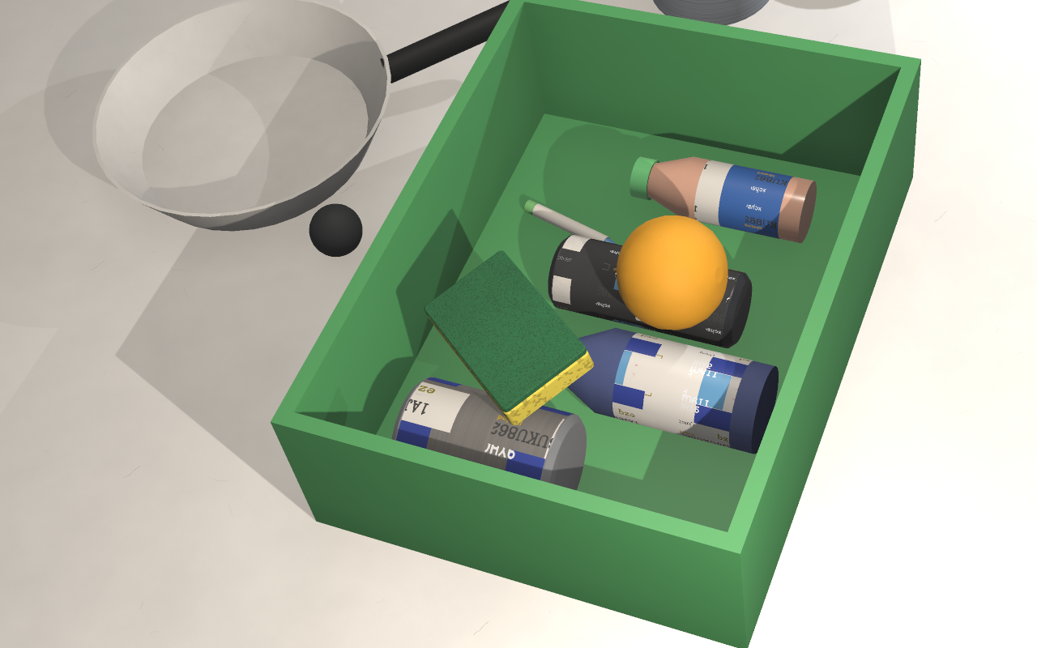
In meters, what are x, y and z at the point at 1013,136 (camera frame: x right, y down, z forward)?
(0.366, -0.139, 1.234)

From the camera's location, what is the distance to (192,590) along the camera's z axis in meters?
1.10

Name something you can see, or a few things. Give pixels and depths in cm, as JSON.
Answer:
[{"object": "ball", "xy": [335, 230], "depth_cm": 122.5}, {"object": "pan", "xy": [255, 108], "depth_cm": 135.9}]

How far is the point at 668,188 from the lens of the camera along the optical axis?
1199mm

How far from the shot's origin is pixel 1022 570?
3.353ft

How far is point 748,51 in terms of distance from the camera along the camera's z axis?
1171mm

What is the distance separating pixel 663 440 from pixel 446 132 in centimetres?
25.9

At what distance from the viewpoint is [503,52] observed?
120.4 centimetres

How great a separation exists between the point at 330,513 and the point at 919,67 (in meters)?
0.50

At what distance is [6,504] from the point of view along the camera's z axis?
1.16 m

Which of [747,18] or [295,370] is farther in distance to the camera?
[747,18]

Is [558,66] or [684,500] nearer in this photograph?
[684,500]

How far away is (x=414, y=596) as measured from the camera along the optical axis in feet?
3.51

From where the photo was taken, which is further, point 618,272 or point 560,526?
point 618,272

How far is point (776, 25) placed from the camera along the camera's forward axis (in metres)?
1.34

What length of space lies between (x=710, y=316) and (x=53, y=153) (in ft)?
1.92

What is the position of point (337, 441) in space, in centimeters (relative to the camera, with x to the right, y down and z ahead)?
(-10.9, 7.1, 100.6)

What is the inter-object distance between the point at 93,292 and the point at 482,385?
38.1cm
